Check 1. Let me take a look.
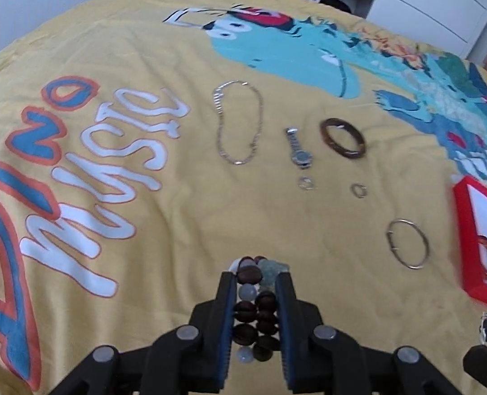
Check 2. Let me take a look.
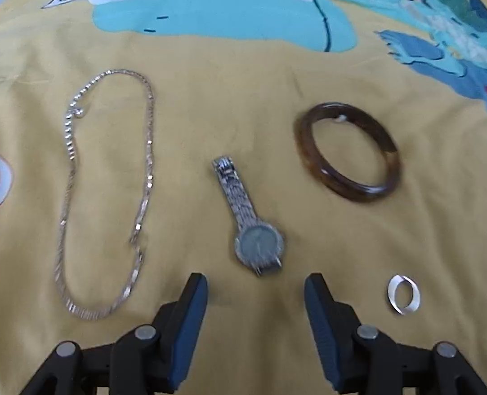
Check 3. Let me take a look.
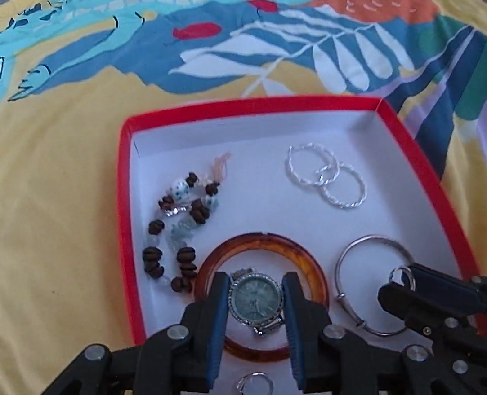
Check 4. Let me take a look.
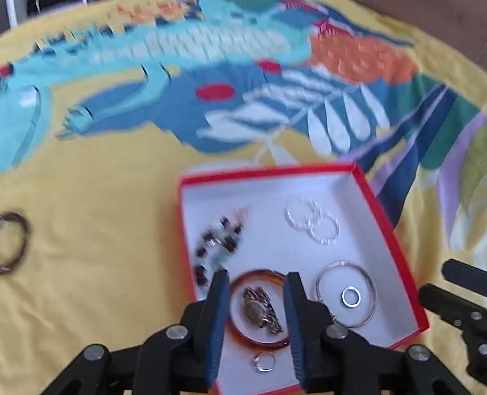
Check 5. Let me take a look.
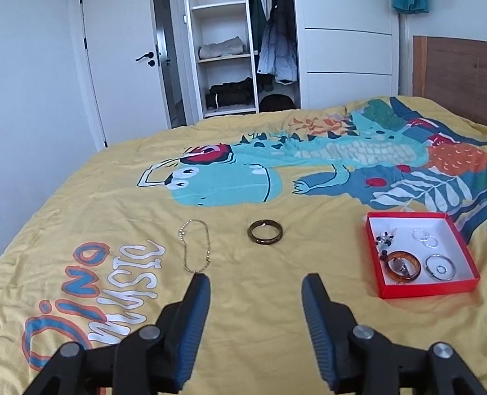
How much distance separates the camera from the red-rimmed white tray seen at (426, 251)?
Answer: 0.470m
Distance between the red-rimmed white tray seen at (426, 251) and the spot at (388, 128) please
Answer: 0.779m
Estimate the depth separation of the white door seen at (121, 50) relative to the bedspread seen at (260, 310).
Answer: 1.382m
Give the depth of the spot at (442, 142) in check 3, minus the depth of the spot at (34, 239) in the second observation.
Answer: 0.094m
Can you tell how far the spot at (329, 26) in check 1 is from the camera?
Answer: 0.708m
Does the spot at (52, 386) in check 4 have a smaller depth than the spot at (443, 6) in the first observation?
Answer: yes
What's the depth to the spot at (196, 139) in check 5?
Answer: 1.188m
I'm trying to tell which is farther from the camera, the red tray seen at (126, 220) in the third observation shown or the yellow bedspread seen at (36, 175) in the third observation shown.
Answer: the yellow bedspread
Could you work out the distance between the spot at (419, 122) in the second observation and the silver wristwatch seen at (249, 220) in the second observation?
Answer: 0.171m
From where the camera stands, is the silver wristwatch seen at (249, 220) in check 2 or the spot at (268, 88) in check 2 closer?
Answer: the silver wristwatch seen at (249, 220) in check 2
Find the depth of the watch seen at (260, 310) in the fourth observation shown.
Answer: 0.229m
